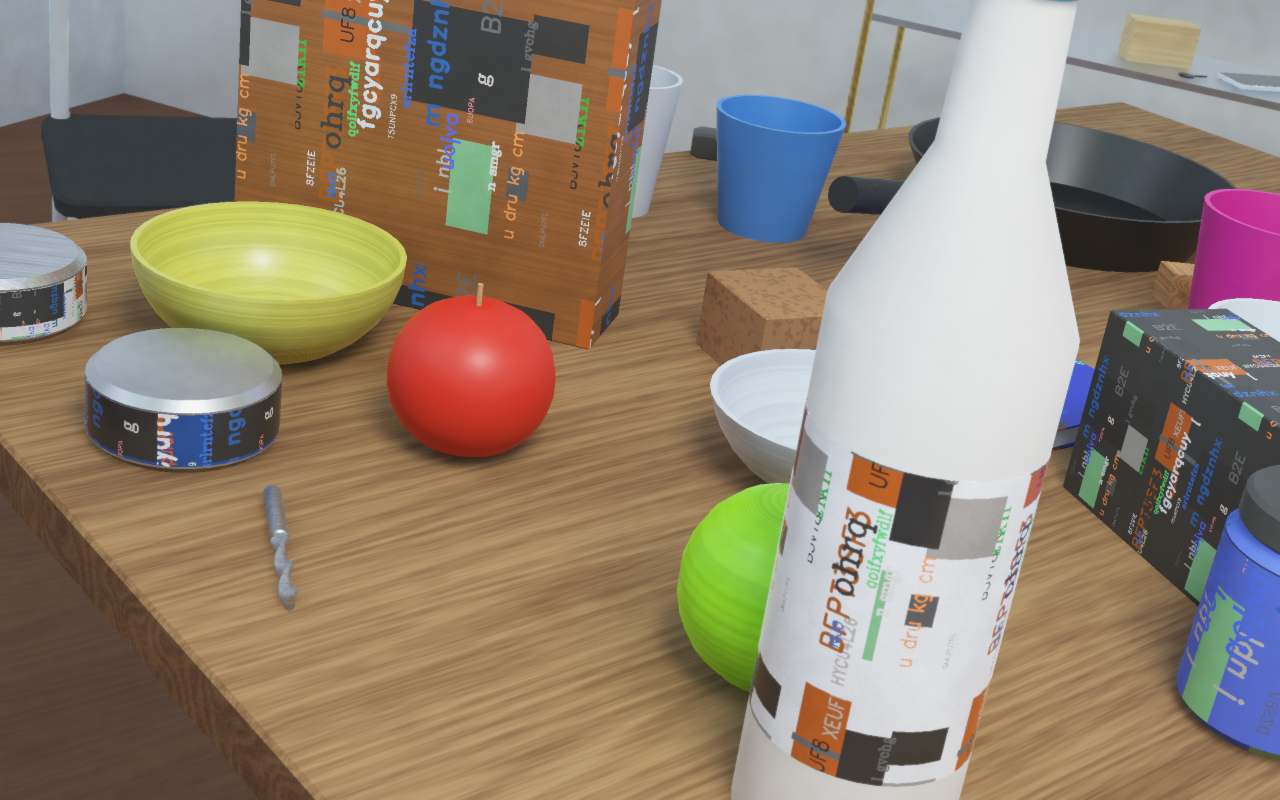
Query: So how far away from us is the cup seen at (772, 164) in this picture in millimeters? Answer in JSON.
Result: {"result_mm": 1081}
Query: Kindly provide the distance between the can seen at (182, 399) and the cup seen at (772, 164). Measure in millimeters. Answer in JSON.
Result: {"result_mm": 481}
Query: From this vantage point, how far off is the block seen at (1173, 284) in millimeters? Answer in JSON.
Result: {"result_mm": 1093}
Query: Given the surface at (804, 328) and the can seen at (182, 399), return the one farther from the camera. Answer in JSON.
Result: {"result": "surface at (804, 328)"}
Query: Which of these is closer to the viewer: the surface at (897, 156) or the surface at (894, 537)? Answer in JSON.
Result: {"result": "surface at (894, 537)"}
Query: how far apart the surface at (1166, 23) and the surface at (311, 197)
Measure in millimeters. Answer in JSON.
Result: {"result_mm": 2031}
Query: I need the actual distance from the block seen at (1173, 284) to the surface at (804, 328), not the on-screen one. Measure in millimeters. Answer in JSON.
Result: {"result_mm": 336}
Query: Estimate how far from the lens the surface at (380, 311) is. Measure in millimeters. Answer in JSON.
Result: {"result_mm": 835}
